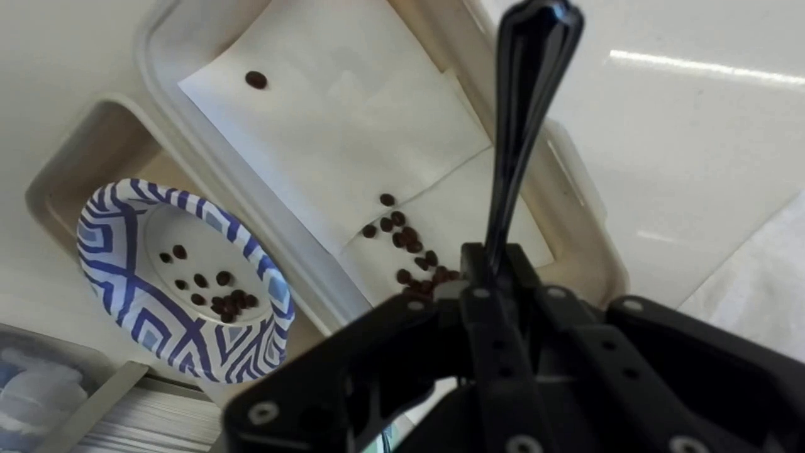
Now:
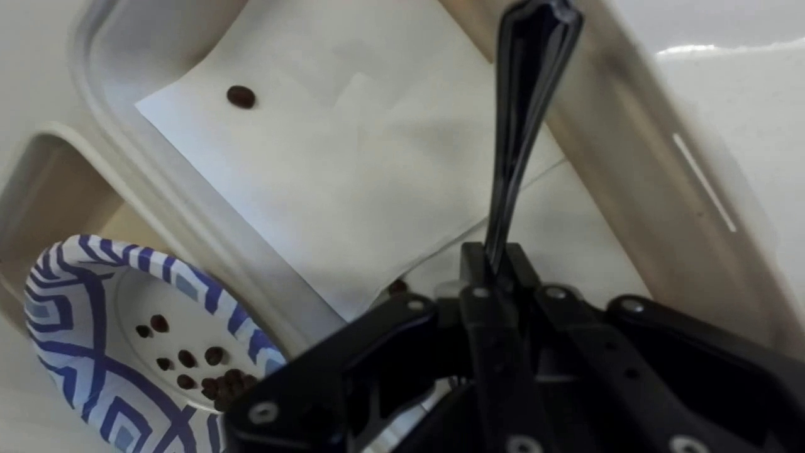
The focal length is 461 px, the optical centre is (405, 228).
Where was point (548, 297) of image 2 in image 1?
on the gripper
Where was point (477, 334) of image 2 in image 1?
on the gripper
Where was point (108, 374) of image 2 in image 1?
[137, 289]
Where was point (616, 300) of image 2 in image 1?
on the gripper
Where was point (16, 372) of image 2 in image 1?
[34, 272]
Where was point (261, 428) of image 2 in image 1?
on the gripper
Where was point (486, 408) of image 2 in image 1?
on the gripper
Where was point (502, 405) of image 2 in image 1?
on the gripper
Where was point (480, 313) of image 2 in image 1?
on the gripper
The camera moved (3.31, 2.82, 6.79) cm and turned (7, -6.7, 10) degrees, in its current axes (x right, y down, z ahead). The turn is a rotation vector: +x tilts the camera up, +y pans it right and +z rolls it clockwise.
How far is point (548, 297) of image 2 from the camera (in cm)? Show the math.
In image 1: it moves with the camera, so can't triangulate
Estimated depth ≈ 12.5 cm
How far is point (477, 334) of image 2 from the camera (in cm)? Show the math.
In image 1: it moves with the camera, so can't triangulate
Estimated depth ≈ 10.1 cm
